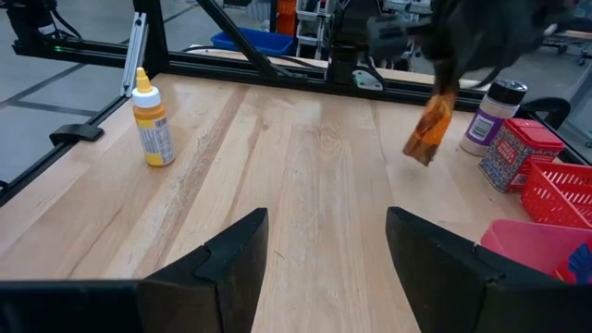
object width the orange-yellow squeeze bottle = 1.2 in
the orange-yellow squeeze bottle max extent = 4.5 in
